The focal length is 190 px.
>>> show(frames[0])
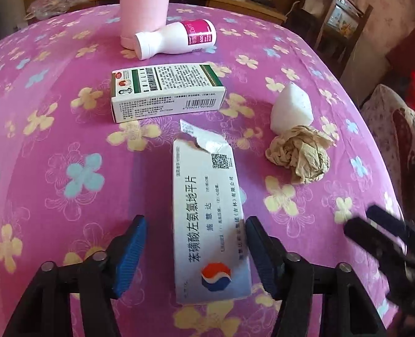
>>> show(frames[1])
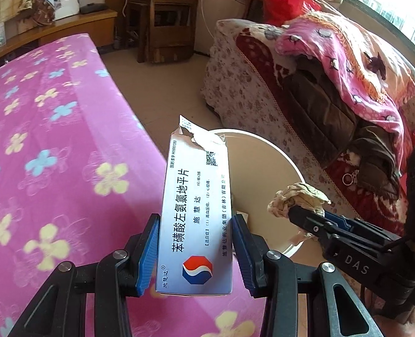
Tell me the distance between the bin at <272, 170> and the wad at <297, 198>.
about 23.7 cm
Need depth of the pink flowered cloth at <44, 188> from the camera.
about 13.9 cm
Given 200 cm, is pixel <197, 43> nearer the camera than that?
yes
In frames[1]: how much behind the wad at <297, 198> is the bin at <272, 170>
about 22.9 cm
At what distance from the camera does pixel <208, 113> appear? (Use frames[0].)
about 18.2 cm
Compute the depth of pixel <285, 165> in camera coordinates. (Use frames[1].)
about 37.3 cm
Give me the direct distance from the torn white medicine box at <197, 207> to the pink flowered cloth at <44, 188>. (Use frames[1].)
about 15.9 cm
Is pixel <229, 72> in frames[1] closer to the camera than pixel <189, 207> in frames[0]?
no
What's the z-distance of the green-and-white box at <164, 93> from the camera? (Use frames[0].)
about 14.6 cm
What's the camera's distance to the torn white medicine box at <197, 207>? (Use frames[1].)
about 11.6 cm
